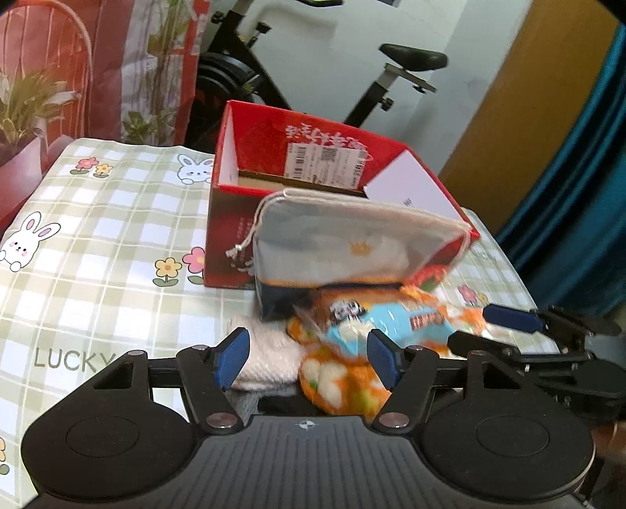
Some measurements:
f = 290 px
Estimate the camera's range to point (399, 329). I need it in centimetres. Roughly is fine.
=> 21
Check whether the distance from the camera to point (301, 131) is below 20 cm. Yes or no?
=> no
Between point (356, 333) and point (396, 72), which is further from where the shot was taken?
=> point (396, 72)
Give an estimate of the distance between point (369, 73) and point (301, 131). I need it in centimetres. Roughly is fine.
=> 98
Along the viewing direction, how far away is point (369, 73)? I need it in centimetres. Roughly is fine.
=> 108
